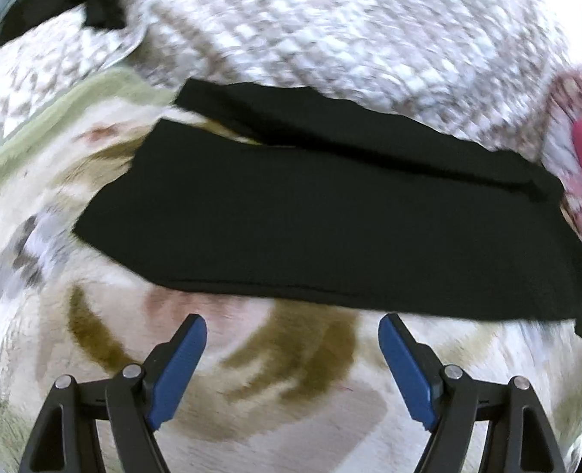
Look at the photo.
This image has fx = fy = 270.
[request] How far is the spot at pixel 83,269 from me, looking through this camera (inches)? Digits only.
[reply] 4.9
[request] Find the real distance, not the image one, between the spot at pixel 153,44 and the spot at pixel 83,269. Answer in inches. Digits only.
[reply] 15.3
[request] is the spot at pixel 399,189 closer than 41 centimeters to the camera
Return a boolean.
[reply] True
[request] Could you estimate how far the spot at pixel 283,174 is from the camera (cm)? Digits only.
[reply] 22.1
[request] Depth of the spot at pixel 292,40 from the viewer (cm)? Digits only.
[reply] 32.5
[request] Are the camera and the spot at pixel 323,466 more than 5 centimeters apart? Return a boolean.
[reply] True
